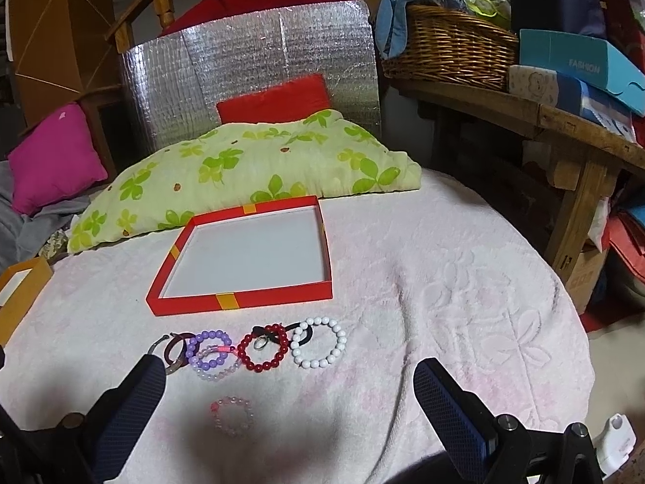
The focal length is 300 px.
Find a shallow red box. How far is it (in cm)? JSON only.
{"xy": [243, 302], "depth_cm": 39.2}
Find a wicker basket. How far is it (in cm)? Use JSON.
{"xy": [448, 47], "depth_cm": 51.1}
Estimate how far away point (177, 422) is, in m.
0.278
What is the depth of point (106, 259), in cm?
59.7
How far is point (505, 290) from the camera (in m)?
0.346
